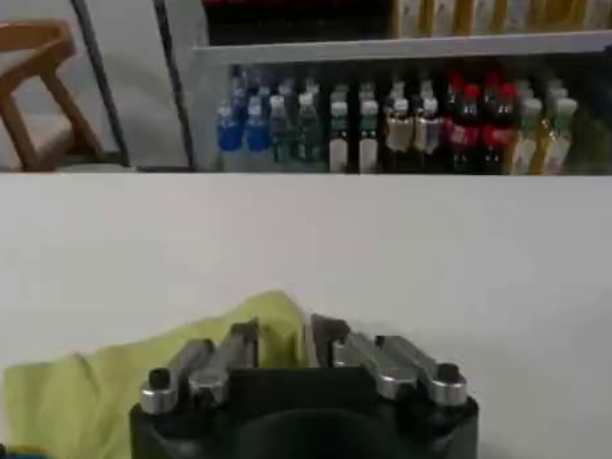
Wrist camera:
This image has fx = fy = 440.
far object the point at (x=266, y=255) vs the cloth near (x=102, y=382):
The point at (x=266, y=255).
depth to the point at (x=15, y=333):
240 mm.
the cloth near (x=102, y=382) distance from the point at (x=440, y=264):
199 mm.
